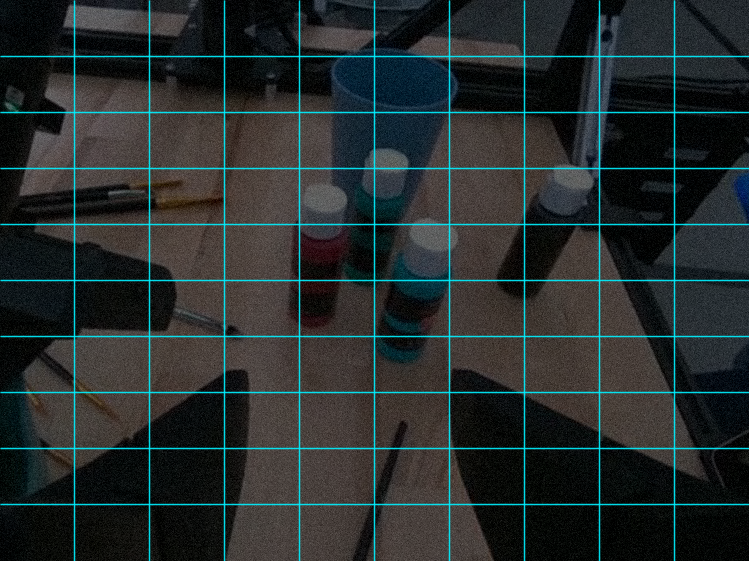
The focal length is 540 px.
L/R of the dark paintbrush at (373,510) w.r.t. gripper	right
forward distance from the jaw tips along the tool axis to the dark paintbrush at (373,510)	5.4 inches
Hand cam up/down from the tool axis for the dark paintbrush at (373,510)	down
